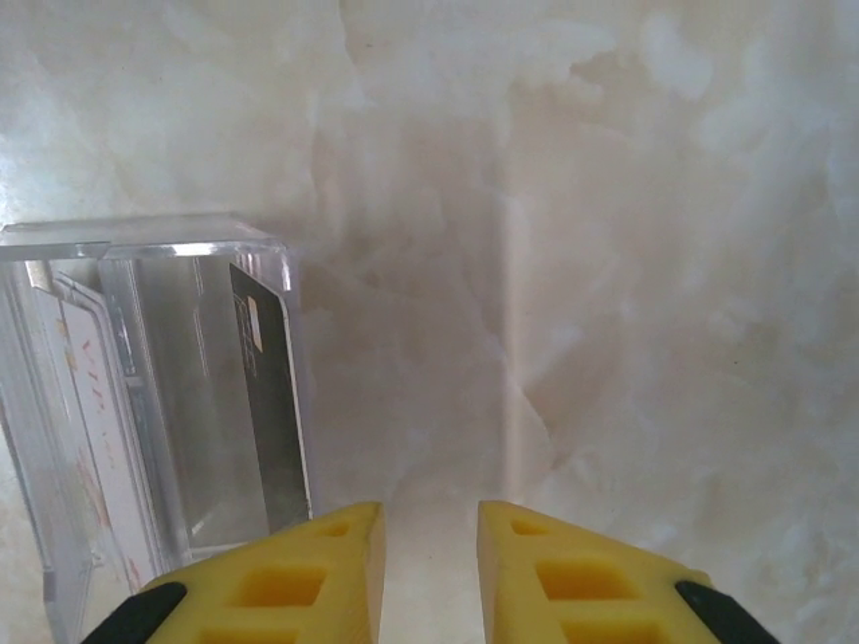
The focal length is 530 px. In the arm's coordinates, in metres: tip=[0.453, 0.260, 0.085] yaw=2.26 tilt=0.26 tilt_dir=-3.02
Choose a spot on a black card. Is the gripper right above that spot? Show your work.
Black card: pixel (261, 314)
Going straight down, the gripper lands at: (397, 389)
Error right in the image ≈ -0.037 m
Error up in the image ≈ 0.027 m
Image right, in the arm's axes = (cos(yaw), sin(yaw)) = (cos(2.26), sin(2.26)) = (-0.636, 0.772)
Image up, in the arm's axes = (-sin(yaw), cos(yaw)) = (-0.772, -0.636)
Move = error right · image right + error up · image up = -0.037 · (-0.636, 0.772) + 0.027 · (-0.772, -0.636) = (0.003, -0.046) m
Goal = tip + move = (0.453, 0.260) + (0.003, -0.046) = (0.456, 0.214) m
Length of the move = √(0.003² + (-0.046)²) = 0.046 m
Lined up (within 0.02 m)? 0.046 ≥ 0.02, so no
